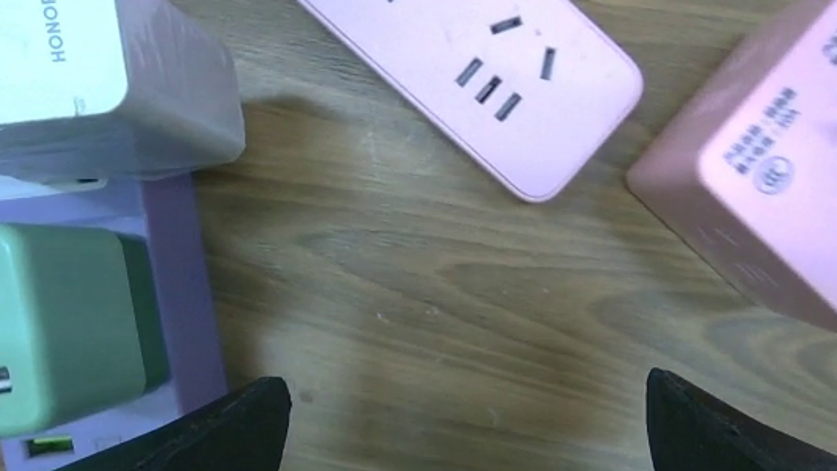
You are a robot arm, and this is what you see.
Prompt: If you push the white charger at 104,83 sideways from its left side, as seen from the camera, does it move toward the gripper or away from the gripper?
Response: toward the gripper

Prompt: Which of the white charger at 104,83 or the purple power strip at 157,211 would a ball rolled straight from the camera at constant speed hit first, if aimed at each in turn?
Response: the white charger

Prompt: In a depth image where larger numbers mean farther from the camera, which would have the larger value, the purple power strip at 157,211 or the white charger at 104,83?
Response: the purple power strip

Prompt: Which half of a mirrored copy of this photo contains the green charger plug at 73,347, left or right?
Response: right

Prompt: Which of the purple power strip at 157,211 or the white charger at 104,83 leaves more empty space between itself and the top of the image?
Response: the purple power strip

